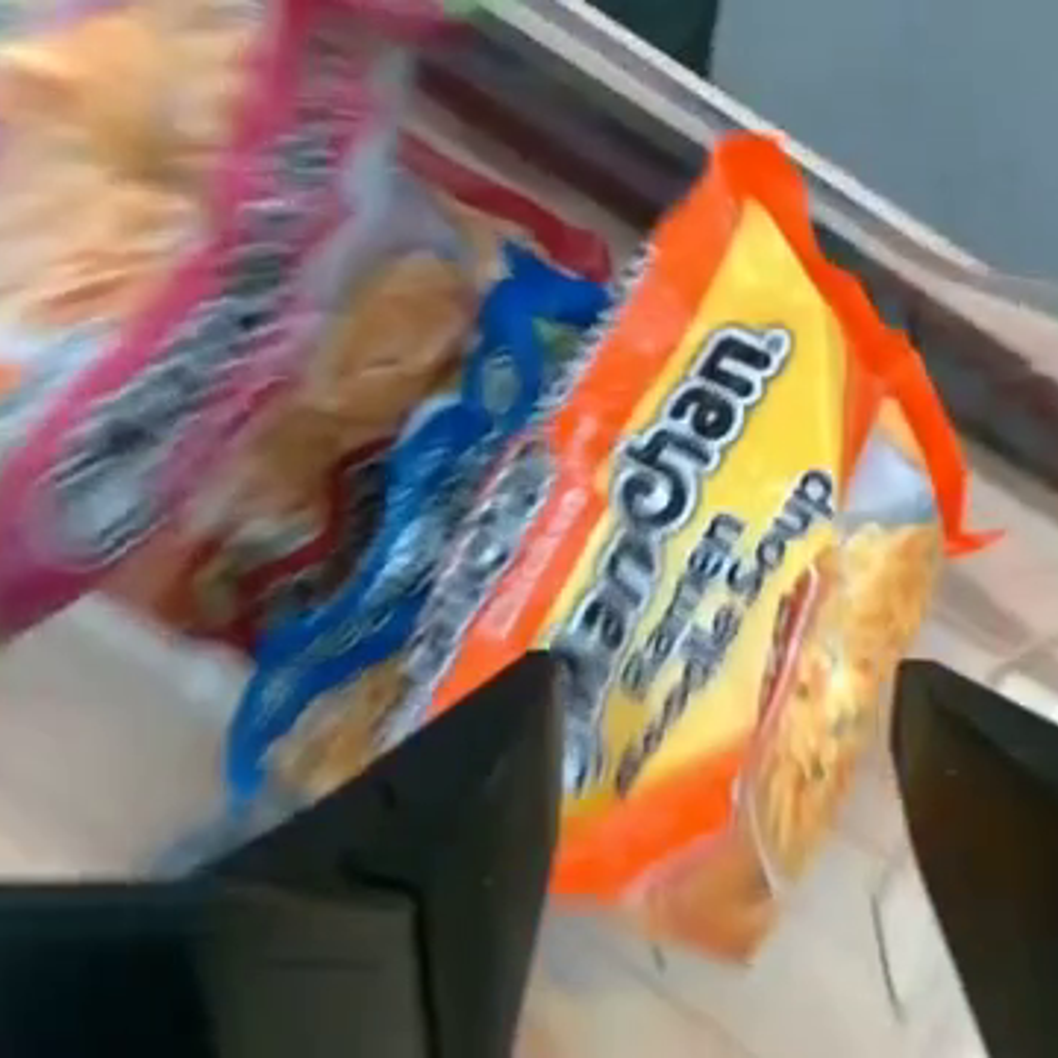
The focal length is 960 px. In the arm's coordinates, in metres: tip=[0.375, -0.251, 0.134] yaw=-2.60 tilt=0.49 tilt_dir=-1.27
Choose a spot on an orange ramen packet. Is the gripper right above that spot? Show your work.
Orange ramen packet: at (712, 530)
Going straight down, the gripper lands at: (619, 665)
Error right in the image ≈ 0.004 m
Error up in the image ≈ 0.023 m
Image right, in the arm's axes = (cos(yaw), sin(yaw)) = (cos(-2.60), sin(-2.60)) = (-0.857, -0.516)
Image up, in the arm's axes = (-sin(yaw), cos(yaw)) = (0.516, -0.857)
Move = error right × image right + error up × image up = 0.004 × (-0.857, -0.516) + 0.023 × (0.516, -0.857) = (0.008, -0.022) m
Target = tip + move = (0.375, -0.251) + (0.008, -0.022) = (0.383, -0.273) m
Length of the move = √(0.008² + (-0.022)²) = 0.023 m
Lined up (within 0.02 m)? 0.023 ≥ 0.02, so no
